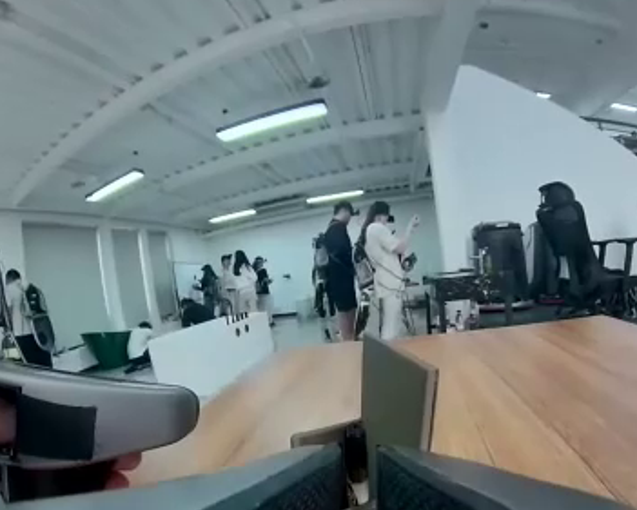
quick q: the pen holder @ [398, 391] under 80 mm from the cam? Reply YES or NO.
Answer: NO
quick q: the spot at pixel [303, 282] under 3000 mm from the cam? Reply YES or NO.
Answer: NO
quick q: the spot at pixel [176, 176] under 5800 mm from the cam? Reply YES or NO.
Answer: YES
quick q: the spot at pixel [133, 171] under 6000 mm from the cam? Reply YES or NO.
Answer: YES
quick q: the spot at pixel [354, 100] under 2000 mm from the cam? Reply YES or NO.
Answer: NO
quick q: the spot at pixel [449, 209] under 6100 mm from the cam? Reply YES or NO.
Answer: YES
